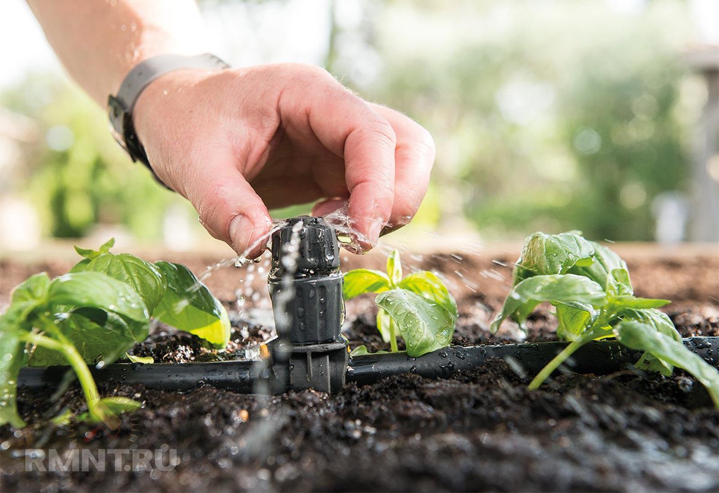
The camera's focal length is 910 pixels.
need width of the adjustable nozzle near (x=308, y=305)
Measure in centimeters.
2.8

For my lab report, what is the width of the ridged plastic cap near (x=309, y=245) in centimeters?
2.7

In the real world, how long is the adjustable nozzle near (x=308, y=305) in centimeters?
6.9

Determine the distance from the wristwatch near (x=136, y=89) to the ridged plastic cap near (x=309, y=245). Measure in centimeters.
18.1

